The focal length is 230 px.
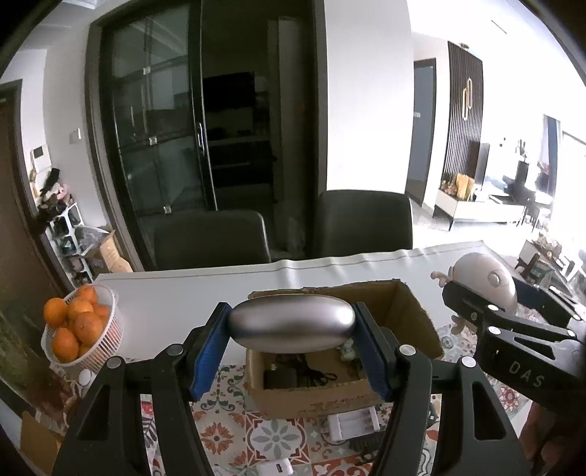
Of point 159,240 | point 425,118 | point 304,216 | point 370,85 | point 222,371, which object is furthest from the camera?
point 425,118

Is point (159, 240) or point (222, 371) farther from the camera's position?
point (159, 240)

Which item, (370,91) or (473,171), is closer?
(370,91)

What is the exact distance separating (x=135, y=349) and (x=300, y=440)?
0.38 metres

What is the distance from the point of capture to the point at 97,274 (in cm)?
127.7

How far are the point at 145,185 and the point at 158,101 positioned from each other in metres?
0.60

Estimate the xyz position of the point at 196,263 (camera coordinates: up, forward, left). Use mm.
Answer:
(-43, 630, 278)

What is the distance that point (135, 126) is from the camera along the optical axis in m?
1.06

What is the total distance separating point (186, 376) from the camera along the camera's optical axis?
6.2cm

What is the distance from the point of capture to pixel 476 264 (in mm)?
120

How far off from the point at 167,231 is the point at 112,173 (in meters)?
1.16

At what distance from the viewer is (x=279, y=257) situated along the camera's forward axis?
5.869 ft

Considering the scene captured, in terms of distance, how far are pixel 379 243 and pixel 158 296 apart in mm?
738

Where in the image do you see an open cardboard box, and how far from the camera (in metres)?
[414, 314], 0.281 metres

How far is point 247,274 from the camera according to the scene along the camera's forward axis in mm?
576

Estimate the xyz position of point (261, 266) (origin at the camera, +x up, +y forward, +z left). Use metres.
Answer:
(-0.046, 0.598, 0.077)

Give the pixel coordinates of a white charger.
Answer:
(273, 468)

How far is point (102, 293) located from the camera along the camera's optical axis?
0.41 m

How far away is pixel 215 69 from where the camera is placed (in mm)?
1277
